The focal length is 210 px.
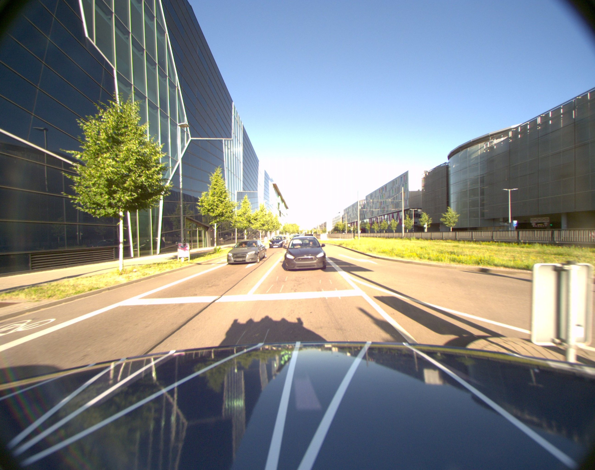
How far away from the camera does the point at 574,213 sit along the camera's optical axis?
40219mm

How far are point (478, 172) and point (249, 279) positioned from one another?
224 feet

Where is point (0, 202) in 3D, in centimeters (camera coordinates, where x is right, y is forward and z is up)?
(-1189, 833, 140)

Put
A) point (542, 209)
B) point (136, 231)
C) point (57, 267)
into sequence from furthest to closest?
point (542, 209) > point (136, 231) > point (57, 267)

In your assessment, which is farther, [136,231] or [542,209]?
[542,209]

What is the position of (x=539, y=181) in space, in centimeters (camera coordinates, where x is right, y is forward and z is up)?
(4592, 3988, 1057)

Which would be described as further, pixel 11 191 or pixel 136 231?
pixel 136 231

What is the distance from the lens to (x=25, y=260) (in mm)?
9048

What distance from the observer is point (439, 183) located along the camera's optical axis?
70.8m

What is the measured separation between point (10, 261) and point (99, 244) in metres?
3.74

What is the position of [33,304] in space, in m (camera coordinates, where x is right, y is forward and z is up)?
(-7.03, 5.54, -1.79)

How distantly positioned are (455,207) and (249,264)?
69.3 meters

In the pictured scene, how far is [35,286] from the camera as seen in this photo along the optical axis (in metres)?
7.42

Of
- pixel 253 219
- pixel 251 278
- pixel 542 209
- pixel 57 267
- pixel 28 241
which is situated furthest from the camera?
pixel 542 209

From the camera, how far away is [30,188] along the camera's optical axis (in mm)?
9191

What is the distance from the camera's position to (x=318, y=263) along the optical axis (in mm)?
9009

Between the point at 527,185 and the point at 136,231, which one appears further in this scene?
the point at 527,185

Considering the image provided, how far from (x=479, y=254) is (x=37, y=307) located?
1905 centimetres

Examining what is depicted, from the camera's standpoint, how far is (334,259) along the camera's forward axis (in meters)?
13.1

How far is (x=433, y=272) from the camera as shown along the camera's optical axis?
28.1ft

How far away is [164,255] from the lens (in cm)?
1753

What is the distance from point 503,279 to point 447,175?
255 ft

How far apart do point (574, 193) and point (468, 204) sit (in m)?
20.5
